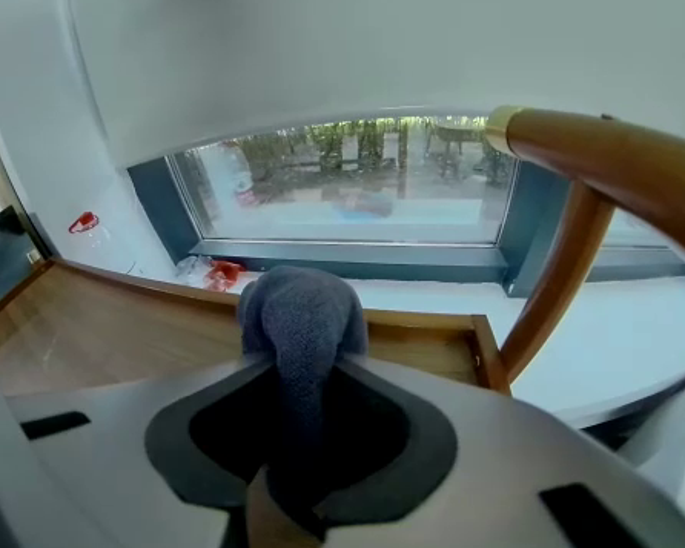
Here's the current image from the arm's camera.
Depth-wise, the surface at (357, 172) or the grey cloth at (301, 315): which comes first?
The grey cloth at (301, 315)
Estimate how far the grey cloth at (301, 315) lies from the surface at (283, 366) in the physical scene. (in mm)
23 mm
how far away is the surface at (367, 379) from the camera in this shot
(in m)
0.084 m
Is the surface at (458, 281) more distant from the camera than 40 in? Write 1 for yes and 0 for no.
0
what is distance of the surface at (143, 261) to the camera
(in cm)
48.2 cm
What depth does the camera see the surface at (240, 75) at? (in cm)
22.2 cm
